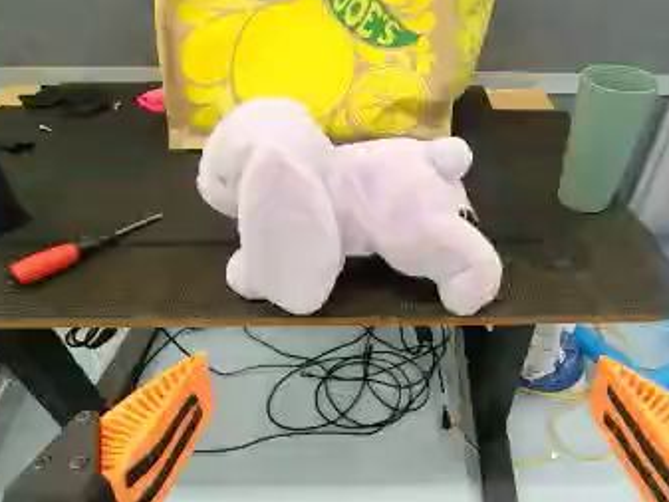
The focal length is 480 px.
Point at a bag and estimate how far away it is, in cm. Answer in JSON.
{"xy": [352, 14], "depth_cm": 65.6}
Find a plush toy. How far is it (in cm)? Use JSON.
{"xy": [312, 203], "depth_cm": 39.7}
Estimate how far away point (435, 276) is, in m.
0.451
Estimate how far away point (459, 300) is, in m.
0.461
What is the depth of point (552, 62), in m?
0.919
